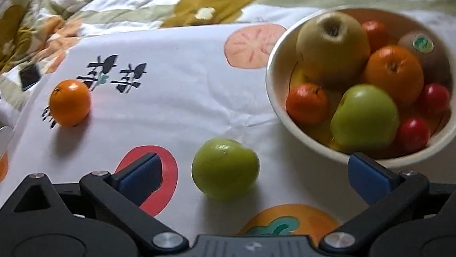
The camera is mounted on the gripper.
[INFO] est. distance the green apple at pixel [225, 169] to the red tomato at pixel [413, 134]: 15.3 centimeters
[INFO] the red tomato at pixel [413, 134] distance from viewpoint: 21.0 centimeters
[INFO] the green apple at pixel [225, 169] - width: 5.1 centimeters
